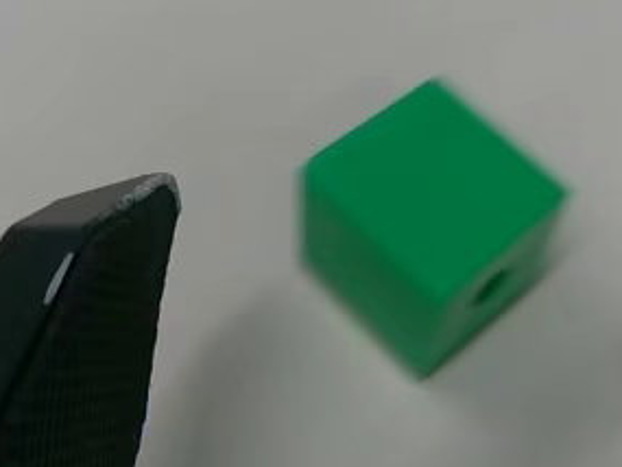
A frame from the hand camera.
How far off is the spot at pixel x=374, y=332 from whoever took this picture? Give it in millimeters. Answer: 148 mm.
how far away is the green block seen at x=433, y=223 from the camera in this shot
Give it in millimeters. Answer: 126 mm.
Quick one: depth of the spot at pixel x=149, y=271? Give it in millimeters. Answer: Looks like 95 mm.
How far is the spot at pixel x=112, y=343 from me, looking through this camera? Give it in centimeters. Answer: It's 8.2 cm away.
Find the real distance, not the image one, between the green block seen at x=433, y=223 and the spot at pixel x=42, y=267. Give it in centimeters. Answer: They're about 6.7 cm apart.
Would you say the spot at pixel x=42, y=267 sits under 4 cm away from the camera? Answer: no
